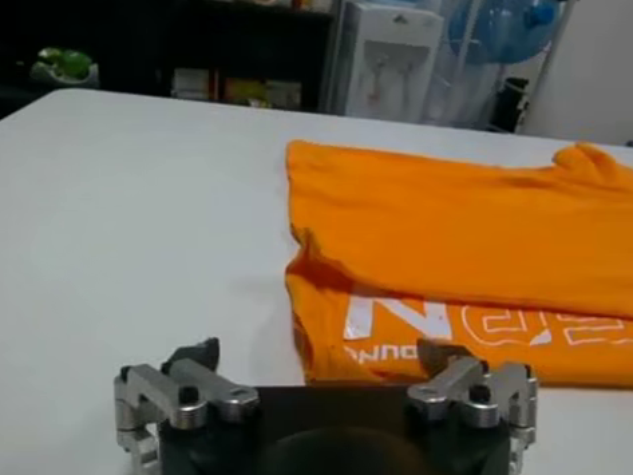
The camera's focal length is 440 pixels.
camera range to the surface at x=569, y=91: 2.087 m
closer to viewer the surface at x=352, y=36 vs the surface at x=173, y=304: the surface at x=173, y=304
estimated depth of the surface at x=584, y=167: 0.517 m
